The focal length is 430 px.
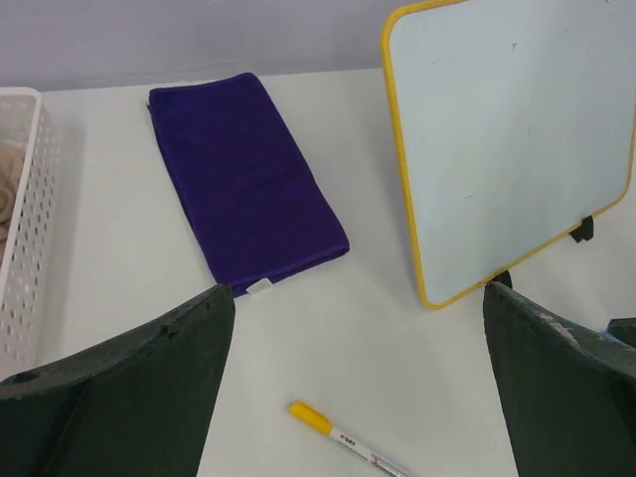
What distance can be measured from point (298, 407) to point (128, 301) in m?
0.20

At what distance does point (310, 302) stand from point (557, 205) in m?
0.30

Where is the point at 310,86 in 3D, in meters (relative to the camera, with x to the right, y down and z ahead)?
(-0.009, -0.217, 0.619)

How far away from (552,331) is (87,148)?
1.851 ft

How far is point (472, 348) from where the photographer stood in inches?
17.15

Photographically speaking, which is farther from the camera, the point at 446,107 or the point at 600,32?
the point at 600,32

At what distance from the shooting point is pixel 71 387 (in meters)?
0.07

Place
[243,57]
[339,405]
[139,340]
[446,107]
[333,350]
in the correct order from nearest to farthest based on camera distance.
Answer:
[139,340] < [446,107] < [339,405] < [333,350] < [243,57]

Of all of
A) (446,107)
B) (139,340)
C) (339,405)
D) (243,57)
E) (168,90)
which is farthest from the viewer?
(243,57)

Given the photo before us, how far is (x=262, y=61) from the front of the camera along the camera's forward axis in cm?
62.4

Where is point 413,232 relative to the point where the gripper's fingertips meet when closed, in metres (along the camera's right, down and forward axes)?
(0.073, -0.025, 0.231)

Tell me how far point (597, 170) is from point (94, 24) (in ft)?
2.04

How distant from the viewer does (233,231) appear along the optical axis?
47.3cm

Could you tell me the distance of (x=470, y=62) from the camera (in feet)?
1.13

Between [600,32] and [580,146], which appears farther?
[580,146]

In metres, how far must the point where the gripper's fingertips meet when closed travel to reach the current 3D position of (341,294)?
0.31

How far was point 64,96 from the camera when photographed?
1.892 feet

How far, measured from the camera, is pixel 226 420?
1.279 ft

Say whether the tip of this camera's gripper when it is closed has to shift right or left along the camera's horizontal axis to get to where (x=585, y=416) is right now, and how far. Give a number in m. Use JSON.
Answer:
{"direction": "right", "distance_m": 0.036}

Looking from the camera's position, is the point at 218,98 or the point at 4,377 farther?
the point at 218,98

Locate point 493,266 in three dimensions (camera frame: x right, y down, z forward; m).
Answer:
(0.189, 0.031, 0.444)

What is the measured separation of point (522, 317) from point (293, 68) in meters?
0.61

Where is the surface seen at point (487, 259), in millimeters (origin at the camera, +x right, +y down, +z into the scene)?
(178, 23, 435)

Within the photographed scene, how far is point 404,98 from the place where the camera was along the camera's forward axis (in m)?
0.33

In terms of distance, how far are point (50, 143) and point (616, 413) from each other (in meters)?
0.55

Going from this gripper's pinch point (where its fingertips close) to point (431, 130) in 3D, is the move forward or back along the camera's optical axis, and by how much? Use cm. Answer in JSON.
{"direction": "forward", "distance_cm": 20.2}

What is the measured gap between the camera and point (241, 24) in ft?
1.87
